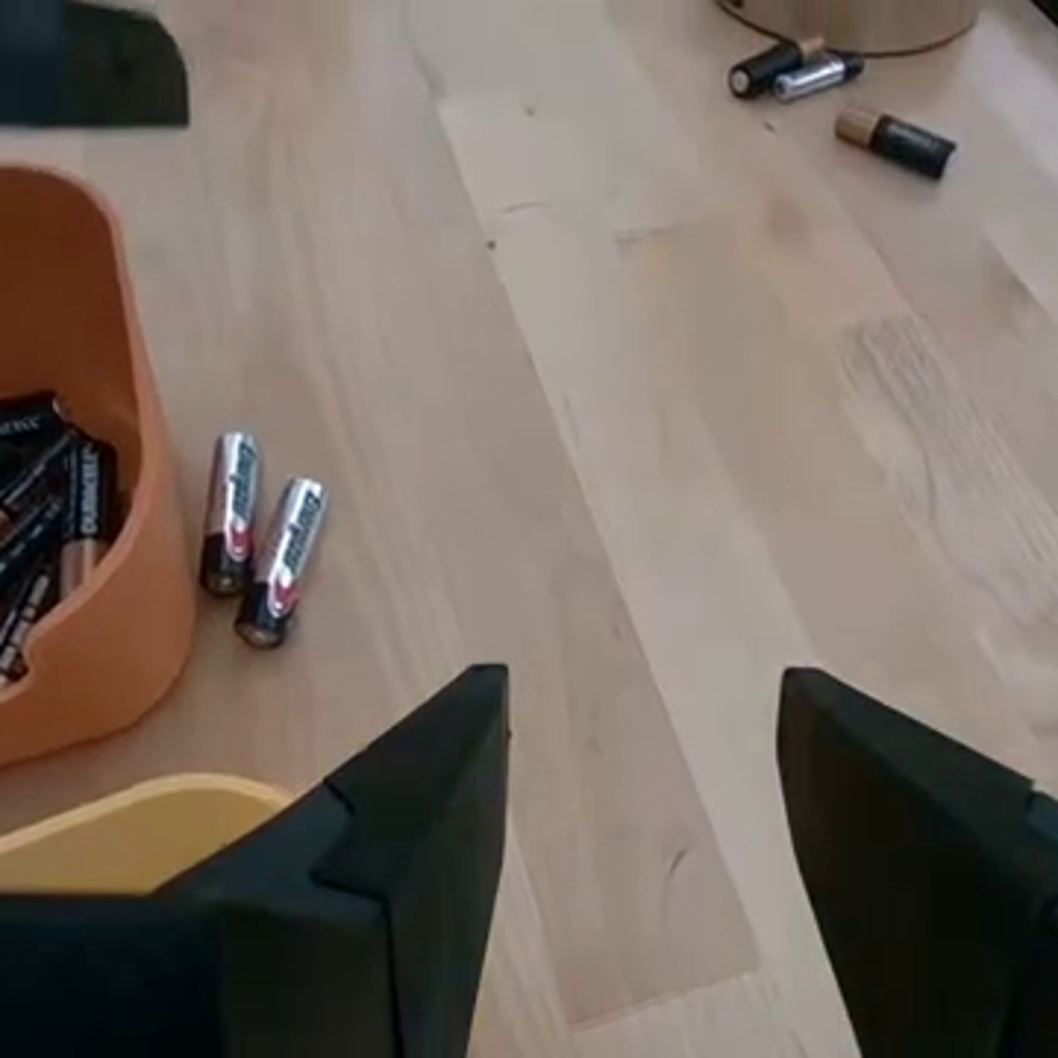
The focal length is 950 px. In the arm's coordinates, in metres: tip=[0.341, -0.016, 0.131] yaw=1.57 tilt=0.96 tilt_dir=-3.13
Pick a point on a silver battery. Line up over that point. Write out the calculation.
Silver battery: at (224, 571)
Where the gripper would land: (619, 944)
Gap right in the picture ≈ -0.107 m
Gap up in the picture ≈ 0.093 m
Picture right, in the arm's axes = (cos(yaw), sin(yaw)) = (cos(1.57), sin(1.57)) = (0.001, 1.000)
Picture up, in the arm's axes = (-sin(yaw), cos(yaw)) = (-1.000, 0.001)
Move = gap right · picture right + gap up · picture up = -0.107 · (0.001, 1.000) + 0.093 · (-1.000, 0.001) = (-0.093, -0.107) m
New position = tip + move = (0.341, -0.016) + (-0.093, -0.107) = (0.248, -0.123) m
Distance to move = √((-0.093)² + (-0.107)²) = 0.142 m
Lined up before the move (within 0.02 m)? 0.142 ≥ 0.02, so no
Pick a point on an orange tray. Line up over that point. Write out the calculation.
Orange tray: at (10, 307)
Where the gripper would land: (619, 944)
Gap right in the picture ≈ -0.173 m
Gap up in the picture ≈ 0.160 m
Picture right, in the arm's axes = (cos(yaw), sin(yaw)) = (cos(1.57), sin(1.57)) = (0.001, 1.000)
Picture up, in the arm's axes = (-sin(yaw), cos(yaw)) = (-1.000, 0.001)
Move = gap right · picture right + gap up · picture up = -0.173 · (0.001, 1.000) + 0.160 · (-1.000, 0.001) = (-0.160, -0.173) m
New position = tip + move = (0.341, -0.016) + (-0.160, -0.173) = (0.181, -0.189) m
Distance to move = √((-0.160)² + (-0.173)²) = 0.236 m
Lined up before the move (within 0.02 m)? 0.236 ≥ 0.02, so no
